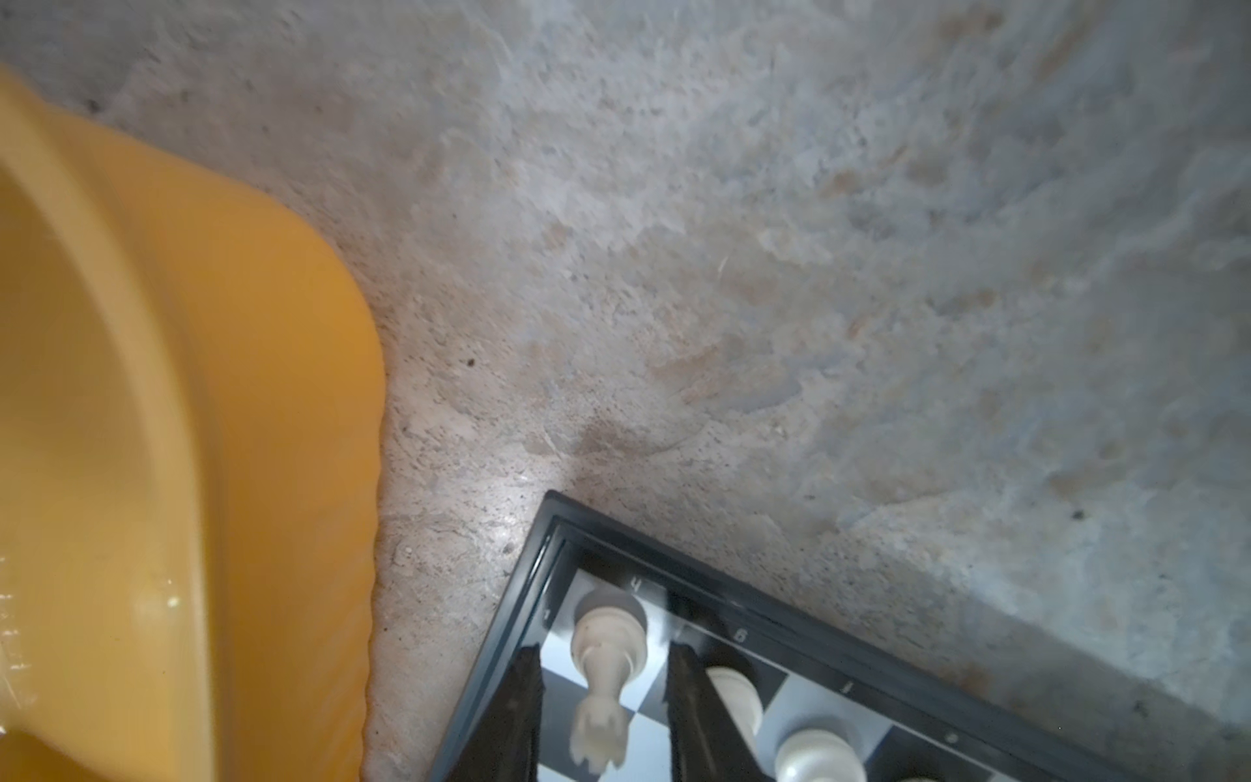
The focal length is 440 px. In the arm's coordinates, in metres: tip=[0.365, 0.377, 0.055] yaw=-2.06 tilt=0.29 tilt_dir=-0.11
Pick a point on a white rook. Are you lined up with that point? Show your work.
White rook: at (607, 643)
Spot straight below the gripper: (597, 672)
Offset right in the image ≈ 0.002 m
Offset up in the image ≈ 0.003 m
Image right, in the arm's axes = (cos(yaw), sin(yaw)) = (cos(-2.06), sin(-2.06)) = (-0.470, -0.883)
Image up, in the arm's axes = (-sin(yaw), cos(yaw)) = (0.883, -0.470)
Move = offset right × image right + offset up × image up = 0.002 × (-0.470, -0.883) + 0.003 × (0.883, -0.470) = (0.002, -0.003) m
New position = tip + move = (0.365, 0.377) + (0.002, -0.003) = (0.367, 0.374) m
Distance to move = √(0.002² + (-0.003)²) = 0.004 m
Lined up (within 0.02 m)? 0.004 < 0.02, so yes
